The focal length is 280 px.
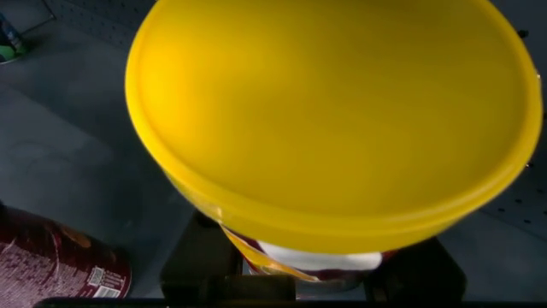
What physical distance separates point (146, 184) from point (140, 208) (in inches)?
1.11

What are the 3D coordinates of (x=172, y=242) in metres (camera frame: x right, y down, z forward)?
(-0.096, 0.086, 0.271)

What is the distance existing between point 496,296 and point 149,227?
0.324m

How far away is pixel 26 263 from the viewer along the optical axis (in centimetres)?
16.1

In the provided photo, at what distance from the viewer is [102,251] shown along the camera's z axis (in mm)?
222

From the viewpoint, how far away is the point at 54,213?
286mm

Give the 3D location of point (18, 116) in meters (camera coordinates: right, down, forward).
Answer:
(-0.327, -0.048, 0.362)

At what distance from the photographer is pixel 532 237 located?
273 mm

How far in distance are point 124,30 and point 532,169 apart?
50.4 centimetres

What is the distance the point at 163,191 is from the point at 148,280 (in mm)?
90

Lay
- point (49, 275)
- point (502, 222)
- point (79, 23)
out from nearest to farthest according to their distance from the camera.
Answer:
point (49, 275)
point (502, 222)
point (79, 23)

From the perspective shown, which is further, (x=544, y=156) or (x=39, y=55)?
(x=39, y=55)

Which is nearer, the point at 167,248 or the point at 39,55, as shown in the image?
the point at 167,248

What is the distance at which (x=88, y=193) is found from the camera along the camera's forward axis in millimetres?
300

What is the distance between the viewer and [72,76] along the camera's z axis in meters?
0.407

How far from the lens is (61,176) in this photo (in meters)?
0.311

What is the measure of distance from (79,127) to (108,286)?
0.740ft

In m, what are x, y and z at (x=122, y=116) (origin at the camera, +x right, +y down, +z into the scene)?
(-0.192, -0.048, 0.362)

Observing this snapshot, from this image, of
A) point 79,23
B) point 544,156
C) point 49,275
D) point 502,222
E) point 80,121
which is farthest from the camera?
point 79,23

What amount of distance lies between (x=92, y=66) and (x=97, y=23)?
70 millimetres

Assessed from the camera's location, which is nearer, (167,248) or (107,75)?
(167,248)

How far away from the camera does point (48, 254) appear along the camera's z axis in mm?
173

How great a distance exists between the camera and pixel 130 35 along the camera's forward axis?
407 millimetres
